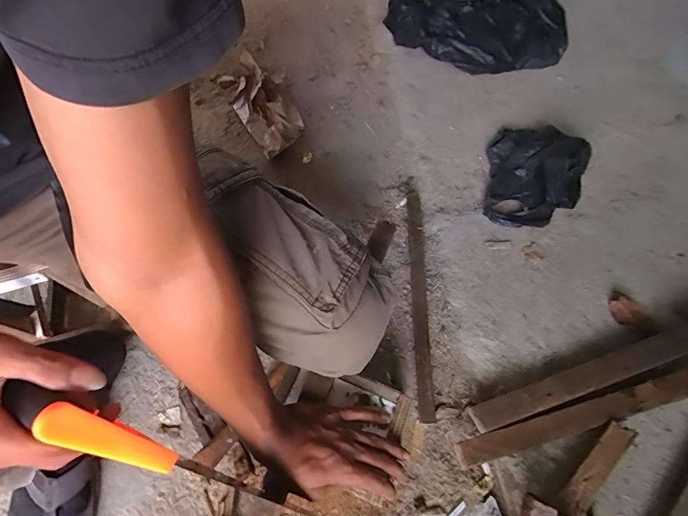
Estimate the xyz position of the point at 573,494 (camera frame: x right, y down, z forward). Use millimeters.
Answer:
(264, 272, 467)

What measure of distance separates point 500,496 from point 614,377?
0.211m

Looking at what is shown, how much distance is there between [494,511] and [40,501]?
55.6 centimetres

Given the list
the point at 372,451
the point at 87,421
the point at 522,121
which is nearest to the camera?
the point at 87,421

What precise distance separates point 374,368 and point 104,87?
1.742 feet

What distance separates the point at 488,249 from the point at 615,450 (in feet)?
1.001

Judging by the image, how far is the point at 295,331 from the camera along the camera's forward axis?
0.380m

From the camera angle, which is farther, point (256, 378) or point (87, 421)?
point (256, 378)

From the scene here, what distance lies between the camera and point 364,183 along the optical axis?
2.548 ft

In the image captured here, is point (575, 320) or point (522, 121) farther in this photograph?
point (522, 121)

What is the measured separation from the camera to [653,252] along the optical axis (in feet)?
2.094

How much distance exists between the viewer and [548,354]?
22.27 inches

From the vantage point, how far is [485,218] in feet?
2.202

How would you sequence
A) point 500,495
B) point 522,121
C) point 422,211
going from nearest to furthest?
point 500,495 → point 422,211 → point 522,121

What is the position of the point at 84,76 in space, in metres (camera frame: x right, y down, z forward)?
(-0.099, -0.069, 0.154)

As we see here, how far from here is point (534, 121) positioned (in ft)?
2.590

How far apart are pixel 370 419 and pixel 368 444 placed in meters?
0.030

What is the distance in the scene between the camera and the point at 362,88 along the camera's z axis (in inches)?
34.01

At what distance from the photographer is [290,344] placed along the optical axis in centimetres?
39.1

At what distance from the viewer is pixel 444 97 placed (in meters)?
0.816

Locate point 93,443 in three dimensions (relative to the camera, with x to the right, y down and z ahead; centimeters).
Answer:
(-15.8, 11.7, 25.4)

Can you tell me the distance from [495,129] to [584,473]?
0.565 meters
